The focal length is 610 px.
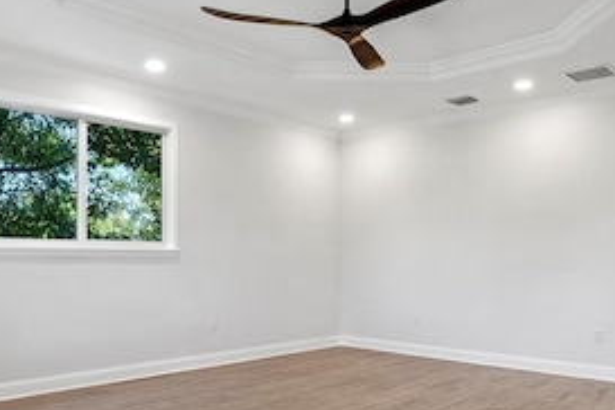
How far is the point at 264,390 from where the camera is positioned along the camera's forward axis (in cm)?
494

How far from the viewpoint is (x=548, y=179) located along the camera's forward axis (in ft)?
19.6

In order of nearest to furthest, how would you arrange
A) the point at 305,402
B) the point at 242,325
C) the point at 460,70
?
the point at 305,402
the point at 460,70
the point at 242,325

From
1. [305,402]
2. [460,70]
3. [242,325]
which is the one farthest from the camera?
[242,325]

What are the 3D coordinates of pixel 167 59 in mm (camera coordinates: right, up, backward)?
(-1148, 1173, -5106)

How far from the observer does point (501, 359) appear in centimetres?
609

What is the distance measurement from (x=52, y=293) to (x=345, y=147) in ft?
13.3

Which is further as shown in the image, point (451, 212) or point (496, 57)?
point (451, 212)

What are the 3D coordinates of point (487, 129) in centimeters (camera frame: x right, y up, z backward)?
(189, 77, -646)

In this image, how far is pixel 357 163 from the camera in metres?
7.61

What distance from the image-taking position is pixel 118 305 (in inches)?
213

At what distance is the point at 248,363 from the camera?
6.25 metres

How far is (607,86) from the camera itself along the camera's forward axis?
5621 millimetres

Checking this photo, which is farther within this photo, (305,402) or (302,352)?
(302,352)

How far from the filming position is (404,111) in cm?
671

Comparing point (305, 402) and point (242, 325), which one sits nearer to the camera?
point (305, 402)

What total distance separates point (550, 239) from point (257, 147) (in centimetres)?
319

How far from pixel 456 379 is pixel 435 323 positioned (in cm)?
132

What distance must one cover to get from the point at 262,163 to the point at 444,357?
2.93 m

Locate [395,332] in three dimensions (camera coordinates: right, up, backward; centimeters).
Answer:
(103, -151, -704)

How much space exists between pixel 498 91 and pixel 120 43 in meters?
3.47

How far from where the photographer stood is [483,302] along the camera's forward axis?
20.7 ft

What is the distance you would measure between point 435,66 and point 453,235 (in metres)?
1.94
